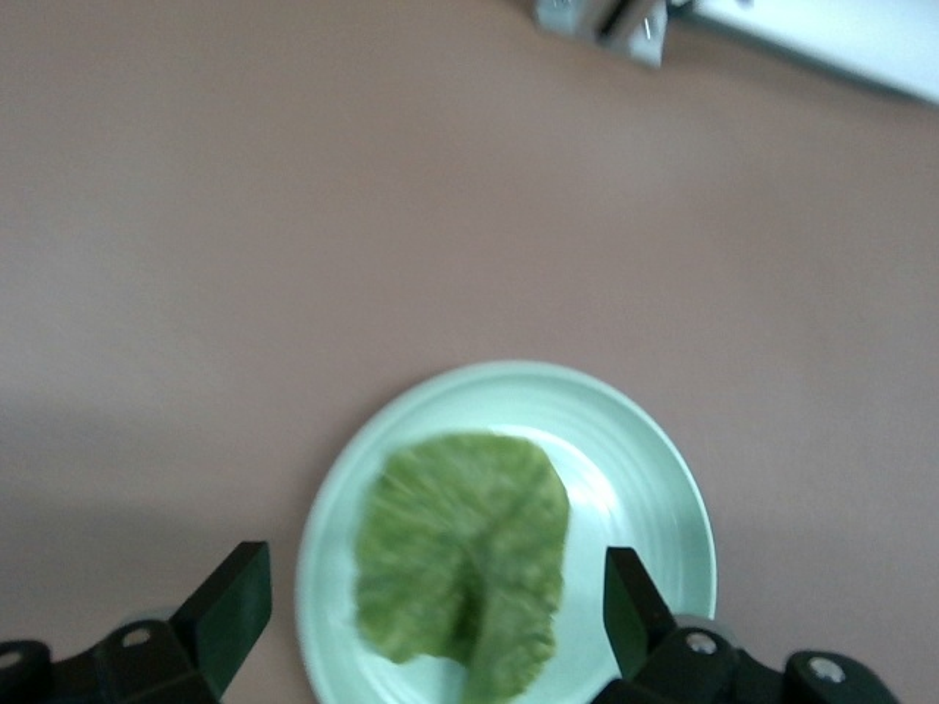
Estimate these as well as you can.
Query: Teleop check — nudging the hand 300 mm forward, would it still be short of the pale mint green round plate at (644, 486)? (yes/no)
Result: no
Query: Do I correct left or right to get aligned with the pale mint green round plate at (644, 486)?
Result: right
